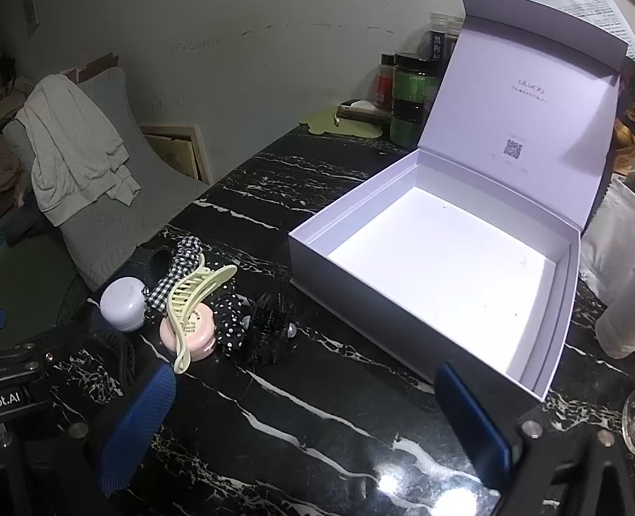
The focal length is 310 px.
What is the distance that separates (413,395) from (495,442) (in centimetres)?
15.6

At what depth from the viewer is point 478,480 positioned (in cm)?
15.2

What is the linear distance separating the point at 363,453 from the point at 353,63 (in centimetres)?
64.7

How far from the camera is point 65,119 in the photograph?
589mm

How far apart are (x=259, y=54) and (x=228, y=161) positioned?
37.2 cm

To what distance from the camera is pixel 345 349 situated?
0.235 meters

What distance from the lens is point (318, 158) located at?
456mm

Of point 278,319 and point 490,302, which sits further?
point 490,302

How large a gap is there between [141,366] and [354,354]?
17.9 cm

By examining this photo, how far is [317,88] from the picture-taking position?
61.9 centimetres

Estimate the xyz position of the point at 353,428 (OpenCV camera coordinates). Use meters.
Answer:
(0.026, 0.117, 0.190)

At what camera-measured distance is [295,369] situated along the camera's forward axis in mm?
224

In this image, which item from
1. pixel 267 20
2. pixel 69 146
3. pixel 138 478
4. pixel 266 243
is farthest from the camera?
pixel 69 146

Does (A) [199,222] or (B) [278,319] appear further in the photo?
(A) [199,222]

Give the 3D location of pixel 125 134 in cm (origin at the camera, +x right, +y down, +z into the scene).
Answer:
(-59.8, -39.9, 78.5)

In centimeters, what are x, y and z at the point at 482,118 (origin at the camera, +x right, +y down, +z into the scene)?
(19.5, -16.6, 30.2)

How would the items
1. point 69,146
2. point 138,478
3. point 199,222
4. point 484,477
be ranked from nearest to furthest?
point 484,477
point 138,478
point 199,222
point 69,146

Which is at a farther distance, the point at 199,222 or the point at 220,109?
the point at 220,109

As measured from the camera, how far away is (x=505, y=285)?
0.269 meters

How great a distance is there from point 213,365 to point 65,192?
0.762 meters

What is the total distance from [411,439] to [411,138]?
1.408ft

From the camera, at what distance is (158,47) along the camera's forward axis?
70.3 cm

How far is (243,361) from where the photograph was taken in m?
0.228
